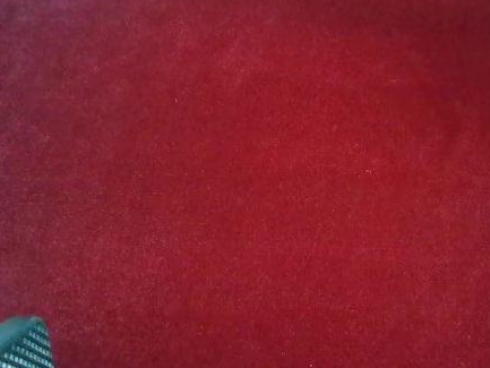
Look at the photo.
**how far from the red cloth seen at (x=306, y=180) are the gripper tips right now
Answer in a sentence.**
From the fingertips, the distance to the red cloth seen at (x=306, y=180) comes to 32.5 centimetres.

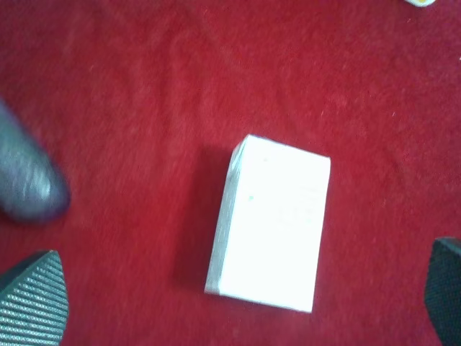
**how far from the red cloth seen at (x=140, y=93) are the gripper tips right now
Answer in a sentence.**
From the fingertips, the distance to the red cloth seen at (x=140, y=93) comes to 23.8 centimetres.

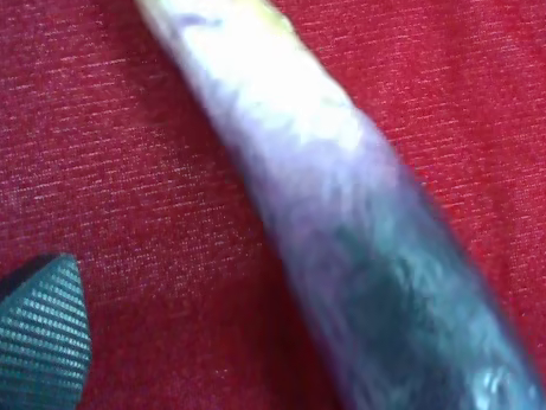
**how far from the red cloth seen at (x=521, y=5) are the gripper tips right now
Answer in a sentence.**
From the fingertips, the distance to the red cloth seen at (x=521, y=5) comes to 12.3 centimetres.

